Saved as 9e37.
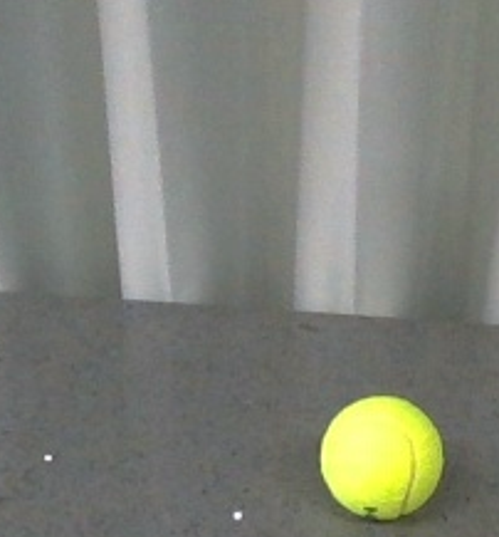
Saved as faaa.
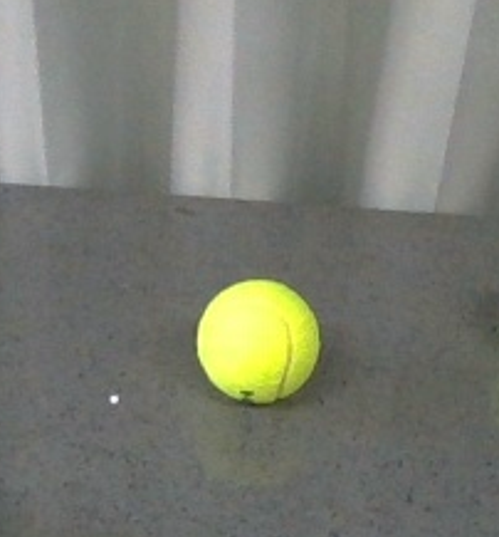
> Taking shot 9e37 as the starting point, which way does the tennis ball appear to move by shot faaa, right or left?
left
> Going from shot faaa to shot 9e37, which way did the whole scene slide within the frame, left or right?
right
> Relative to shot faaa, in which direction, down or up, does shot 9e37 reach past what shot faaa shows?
up
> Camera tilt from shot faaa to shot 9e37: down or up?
up
